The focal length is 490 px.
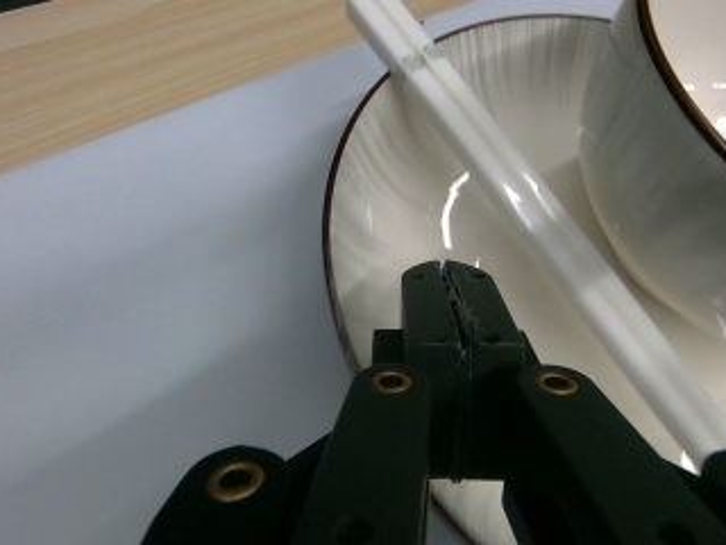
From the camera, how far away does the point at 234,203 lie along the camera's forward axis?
15.0 cm

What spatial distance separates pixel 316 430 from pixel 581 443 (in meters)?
0.078

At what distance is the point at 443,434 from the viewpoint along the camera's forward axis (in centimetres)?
7.9

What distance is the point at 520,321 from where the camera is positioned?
0.134 metres

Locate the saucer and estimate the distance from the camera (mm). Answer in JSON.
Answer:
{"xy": [395, 216], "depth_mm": 137}

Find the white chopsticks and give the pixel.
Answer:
(554,244)

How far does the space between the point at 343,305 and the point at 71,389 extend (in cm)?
7.2

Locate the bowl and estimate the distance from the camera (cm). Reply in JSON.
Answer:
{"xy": [690, 171], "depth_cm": 8.3}

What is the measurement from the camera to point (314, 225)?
0.150 meters

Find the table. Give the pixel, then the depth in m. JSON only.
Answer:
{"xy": [89, 91], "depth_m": 0.191}

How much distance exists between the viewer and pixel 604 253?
14.6cm

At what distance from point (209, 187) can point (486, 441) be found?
0.112 meters

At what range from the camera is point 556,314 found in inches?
5.37

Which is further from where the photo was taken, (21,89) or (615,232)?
(21,89)

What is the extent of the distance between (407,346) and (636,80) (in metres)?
0.069

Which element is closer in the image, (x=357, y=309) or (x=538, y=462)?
(x=538, y=462)

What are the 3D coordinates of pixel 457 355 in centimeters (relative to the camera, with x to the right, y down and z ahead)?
(1.5, 1.3, 7.6)

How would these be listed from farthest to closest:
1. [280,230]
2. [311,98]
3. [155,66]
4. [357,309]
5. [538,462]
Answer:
[155,66], [311,98], [280,230], [357,309], [538,462]

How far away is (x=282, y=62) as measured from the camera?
21.0 cm

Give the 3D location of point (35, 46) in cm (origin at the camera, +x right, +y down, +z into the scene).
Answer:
(-12.6, -8.7, 19.8)

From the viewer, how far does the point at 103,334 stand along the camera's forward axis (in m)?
0.129
